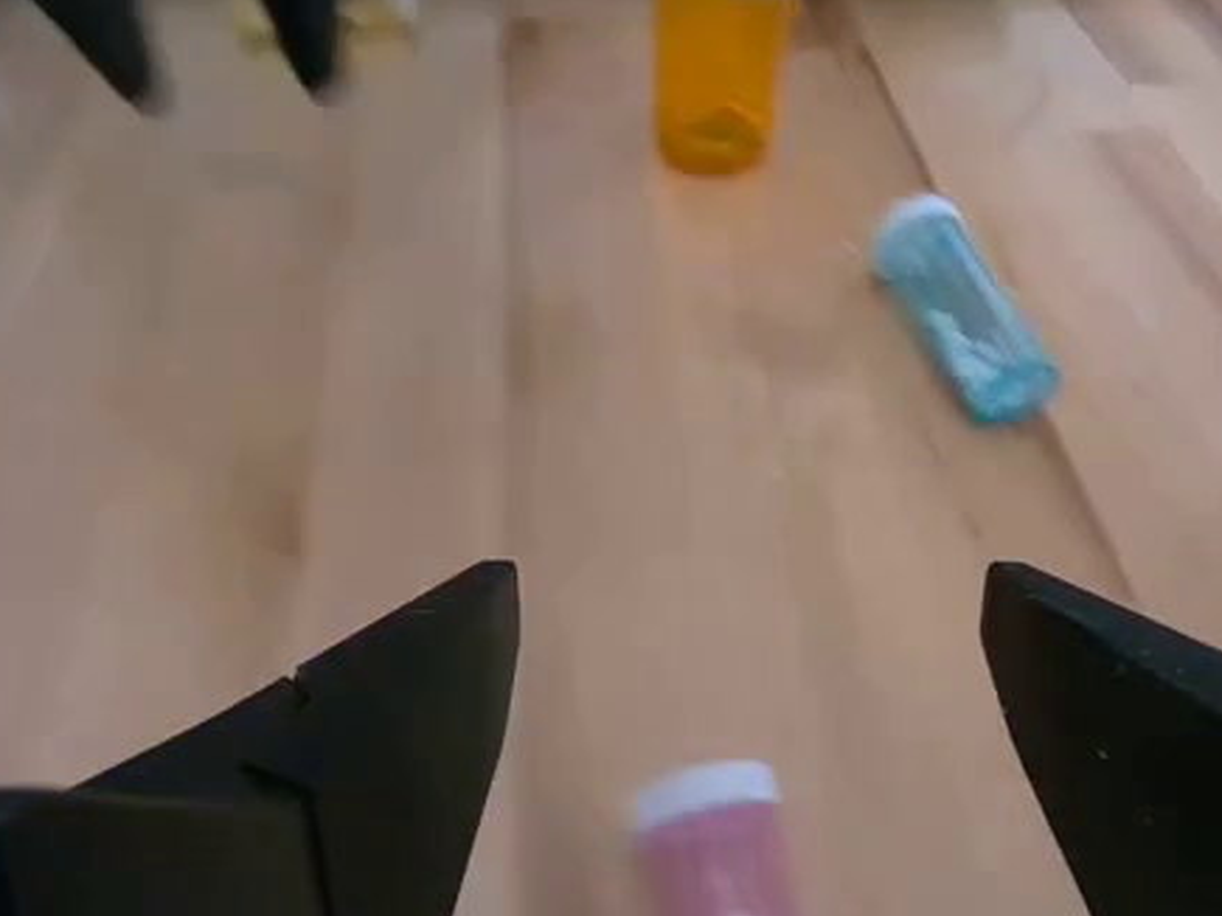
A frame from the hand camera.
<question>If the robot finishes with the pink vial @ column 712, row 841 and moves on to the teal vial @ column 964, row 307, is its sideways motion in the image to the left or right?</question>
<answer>Right.</answer>
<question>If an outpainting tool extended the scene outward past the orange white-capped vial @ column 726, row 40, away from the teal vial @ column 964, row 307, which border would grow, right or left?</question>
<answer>Left.</answer>
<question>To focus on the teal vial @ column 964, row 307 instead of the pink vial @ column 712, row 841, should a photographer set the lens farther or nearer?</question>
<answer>Farther.</answer>
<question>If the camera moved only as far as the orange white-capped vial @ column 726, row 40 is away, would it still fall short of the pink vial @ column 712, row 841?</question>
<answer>No.</answer>
